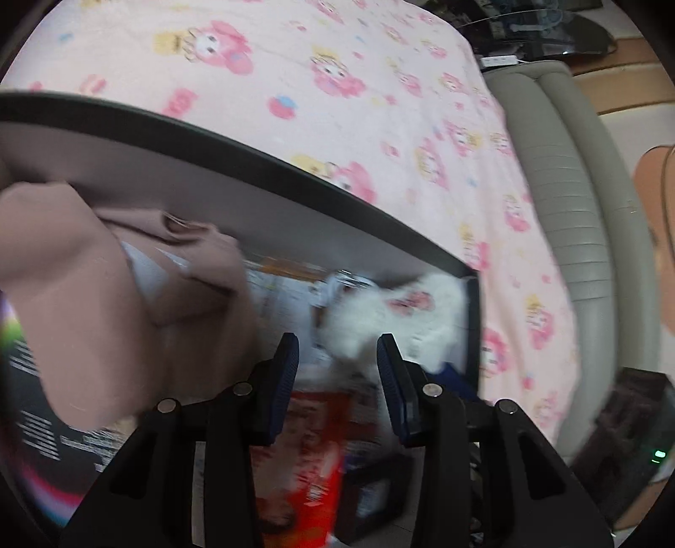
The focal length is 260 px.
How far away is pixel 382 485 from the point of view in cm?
14.8

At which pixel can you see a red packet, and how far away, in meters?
[312,463], 0.125 meters

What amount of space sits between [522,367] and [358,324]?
0.370 m

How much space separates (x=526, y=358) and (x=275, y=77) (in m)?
0.506

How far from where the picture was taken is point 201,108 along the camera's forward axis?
139mm

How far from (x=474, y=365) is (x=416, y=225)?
17.0 cm

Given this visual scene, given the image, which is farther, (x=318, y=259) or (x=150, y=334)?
(x=318, y=259)

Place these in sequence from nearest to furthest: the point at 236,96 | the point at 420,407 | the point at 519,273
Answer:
the point at 420,407, the point at 236,96, the point at 519,273

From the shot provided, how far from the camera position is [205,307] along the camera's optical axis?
0.299 feet

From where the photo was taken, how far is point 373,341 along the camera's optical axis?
0.412ft

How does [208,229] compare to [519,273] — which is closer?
[208,229]

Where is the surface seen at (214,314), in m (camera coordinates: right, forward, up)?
(-0.048, 0.094, -0.015)

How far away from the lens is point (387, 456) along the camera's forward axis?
16.2 centimetres

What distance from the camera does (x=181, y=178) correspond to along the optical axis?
7.1cm

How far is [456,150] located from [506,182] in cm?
13.1

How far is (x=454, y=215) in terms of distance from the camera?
339mm

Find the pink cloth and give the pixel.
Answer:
(105, 295)

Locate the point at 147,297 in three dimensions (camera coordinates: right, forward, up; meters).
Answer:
(-0.073, 0.082, -0.008)

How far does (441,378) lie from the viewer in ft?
0.458
